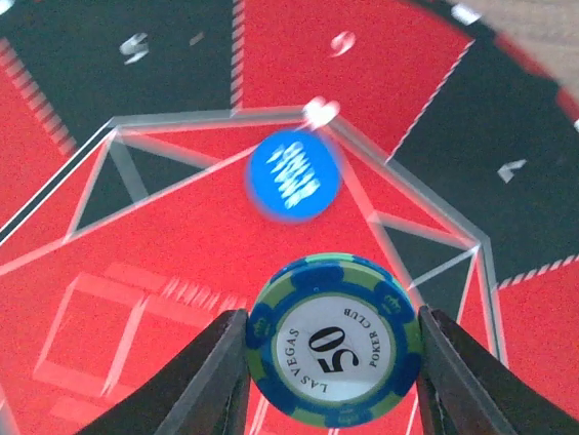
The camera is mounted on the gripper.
Judging by the image, how wide do you think the blue button @ 294,179 is?
A. 2.3 centimeters
B. 4.8 centimeters
Answer: B. 4.8 centimeters
